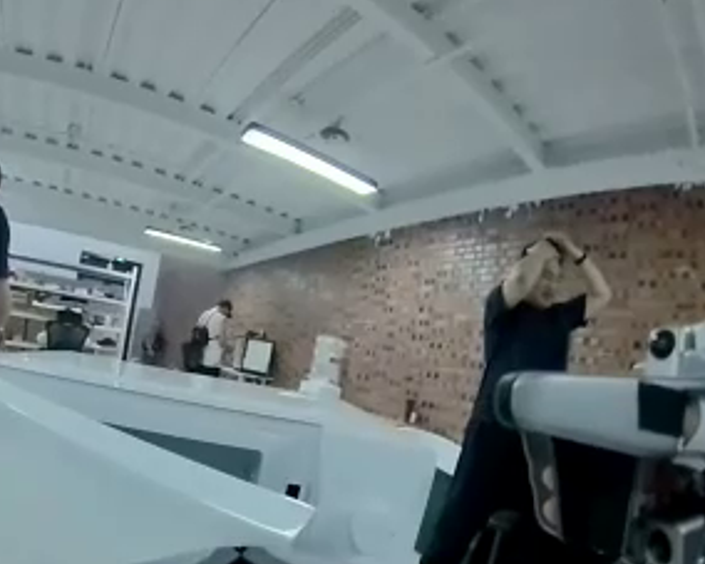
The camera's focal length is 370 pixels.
Prompt: How far from point (356, 108) is point (470, 122)? I need it in m. Just the number.
Response: 0.88

Prompt: How far is point (286, 363) from where the picture was taken? I need it in m. Just the number.
Response: 4.79

Prompt: What depth does the camera see point (470, 122) at? I need it in m. Just the number.
Response: 3.00

Prompt: Where along the depth axis is point (579, 438), counting from the camera? I need it in m. Just the number.
Response: 0.15

Prompt: What's the camera's distance to point (182, 157)? I need it in m. Just the number.
Response: 3.87

Prompt: Can you tell how far point (356, 108) is from the camera? I need it in m. Just the number.
Response: 3.01

Prompt: I want to know how far point (142, 314) is from the camera. I need it in m. Just the number.
Response: 4.98

